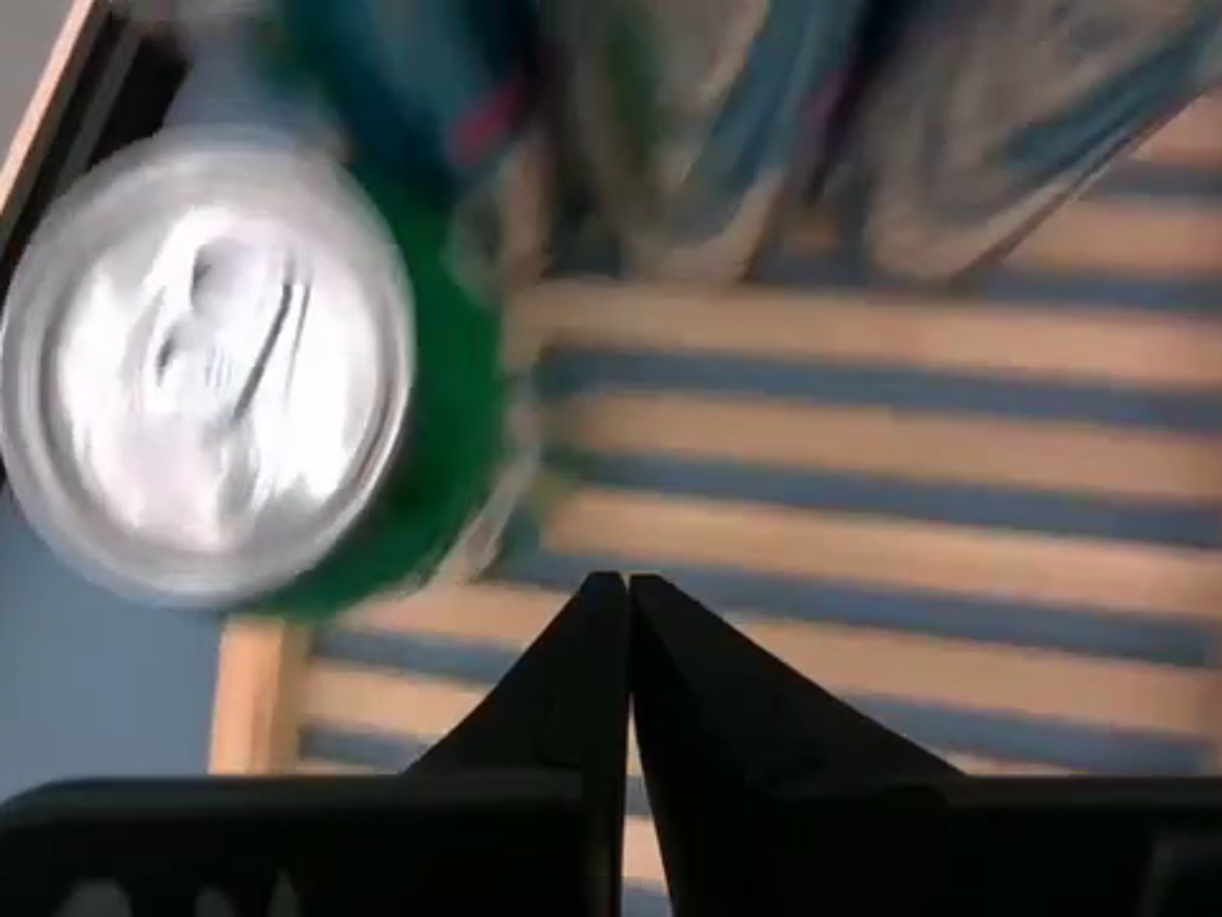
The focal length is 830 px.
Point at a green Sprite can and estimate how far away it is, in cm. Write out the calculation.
Location: (271, 431)
Edges: (254, 606), (286, 139)
Span in pixels = sqrt((286 - 254)**2 + (606 - 139)**2) = 468 px
Actual span ~ 5.5 cm
Depth = focal length * actual span / span in pixels = 830 * 5.5 / 468 = 9.8 cm
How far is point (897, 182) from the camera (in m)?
0.156
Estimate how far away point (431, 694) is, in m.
0.219
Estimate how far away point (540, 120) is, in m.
0.150
